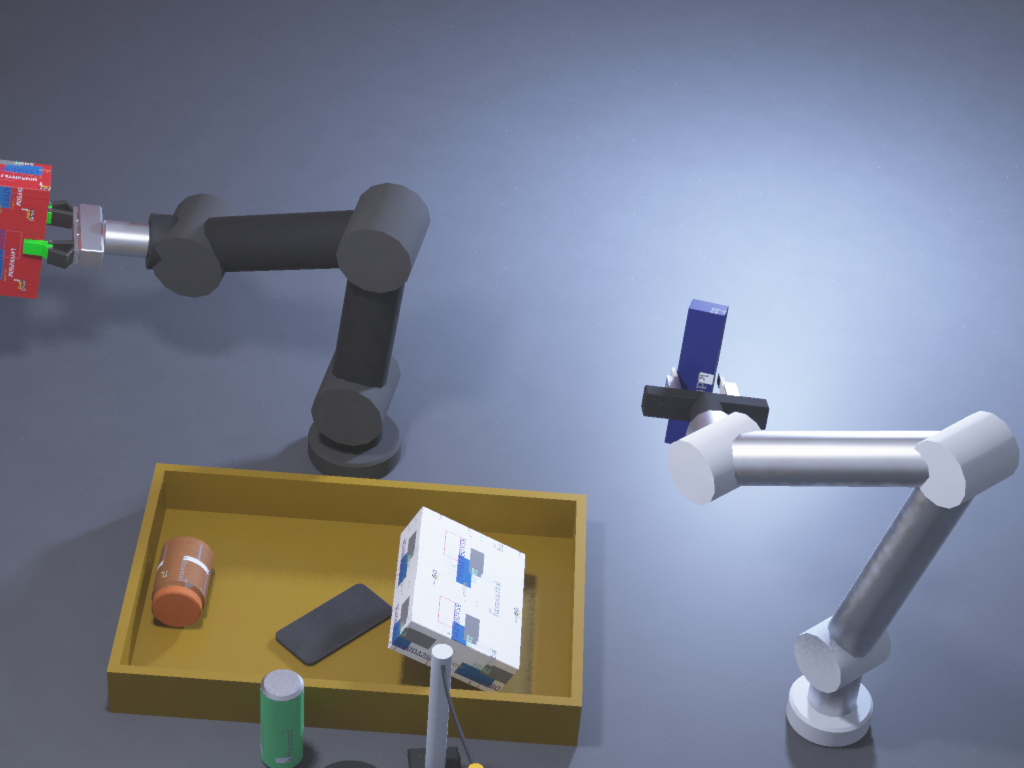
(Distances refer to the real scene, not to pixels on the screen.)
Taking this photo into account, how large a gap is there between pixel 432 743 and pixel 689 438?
51.1 cm

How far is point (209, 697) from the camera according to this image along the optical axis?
300.6 cm

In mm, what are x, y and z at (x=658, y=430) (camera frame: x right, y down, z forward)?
(218, 69, 3532)

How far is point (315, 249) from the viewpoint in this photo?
321.7 centimetres

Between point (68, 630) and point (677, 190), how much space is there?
4.603ft

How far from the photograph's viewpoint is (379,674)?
3.108m

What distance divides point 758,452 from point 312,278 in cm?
119.5

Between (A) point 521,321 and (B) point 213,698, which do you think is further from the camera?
(A) point 521,321

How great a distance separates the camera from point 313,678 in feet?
10.154

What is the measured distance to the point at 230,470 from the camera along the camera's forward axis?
329.1 cm

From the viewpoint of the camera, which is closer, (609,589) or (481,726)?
(481,726)

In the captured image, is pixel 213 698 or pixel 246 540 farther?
pixel 246 540

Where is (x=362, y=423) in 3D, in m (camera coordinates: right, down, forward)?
(-0.211, 0.056, 3.337)

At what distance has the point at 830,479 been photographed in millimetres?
2744

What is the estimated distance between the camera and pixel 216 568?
3.242 metres

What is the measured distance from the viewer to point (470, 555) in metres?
3.161

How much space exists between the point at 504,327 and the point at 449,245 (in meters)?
0.228
